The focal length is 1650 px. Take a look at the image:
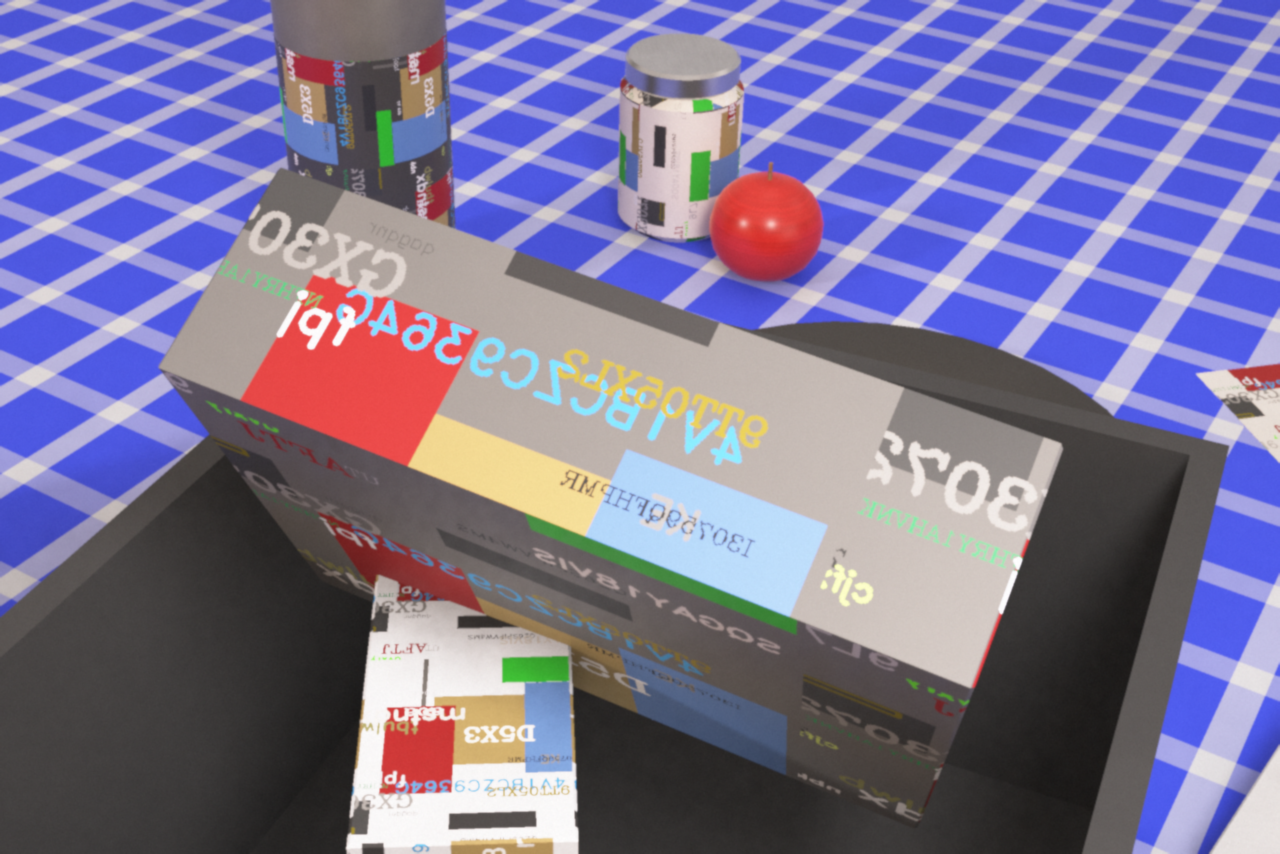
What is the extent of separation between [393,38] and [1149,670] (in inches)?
20.35

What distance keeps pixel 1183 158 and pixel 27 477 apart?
29.82 inches

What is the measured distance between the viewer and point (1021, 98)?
3.867 feet

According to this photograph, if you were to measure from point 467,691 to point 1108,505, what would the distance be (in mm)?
232

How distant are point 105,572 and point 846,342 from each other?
0.490 m

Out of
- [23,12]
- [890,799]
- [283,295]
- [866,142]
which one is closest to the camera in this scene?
[283,295]

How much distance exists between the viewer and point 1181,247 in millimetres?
1001

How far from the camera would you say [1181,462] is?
53.2cm

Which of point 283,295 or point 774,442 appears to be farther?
point 283,295

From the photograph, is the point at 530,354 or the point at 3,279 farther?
the point at 3,279

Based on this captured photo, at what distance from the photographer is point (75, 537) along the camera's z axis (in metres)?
0.749

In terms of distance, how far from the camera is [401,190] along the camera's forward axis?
0.859m

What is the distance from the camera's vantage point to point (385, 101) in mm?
828

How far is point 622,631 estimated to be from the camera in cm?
43.0

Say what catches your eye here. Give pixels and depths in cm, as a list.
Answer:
- jar (678, 133): 94.4 cm

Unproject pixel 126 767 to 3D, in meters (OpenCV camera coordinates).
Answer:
(-0.159, 0.105, 0.509)

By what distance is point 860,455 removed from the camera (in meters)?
0.372

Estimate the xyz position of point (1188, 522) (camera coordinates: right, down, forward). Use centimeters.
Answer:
(16.7, 2.9, 50.0)
